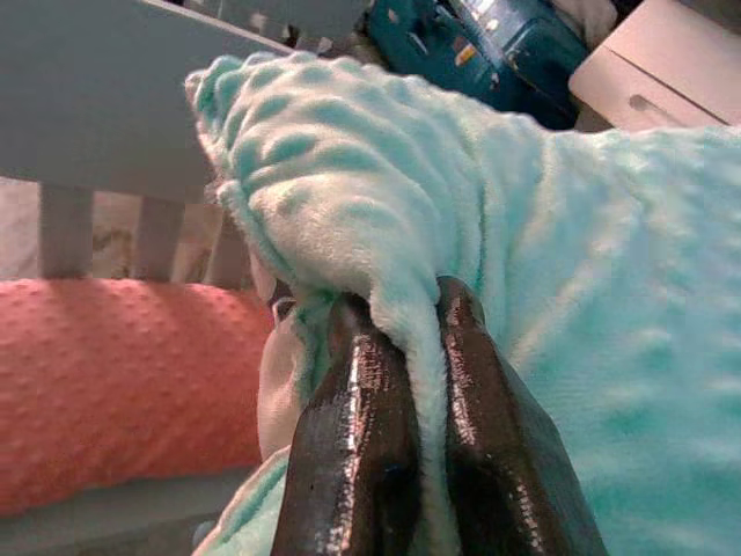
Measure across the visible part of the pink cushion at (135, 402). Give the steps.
Real span ≈ 20.6 cm
Edge pixels: (135, 282), (135, 476)
Span in the image = 476 - 282 = 194 px
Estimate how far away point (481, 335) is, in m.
0.072
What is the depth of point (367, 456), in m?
0.057
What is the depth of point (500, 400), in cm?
6.2
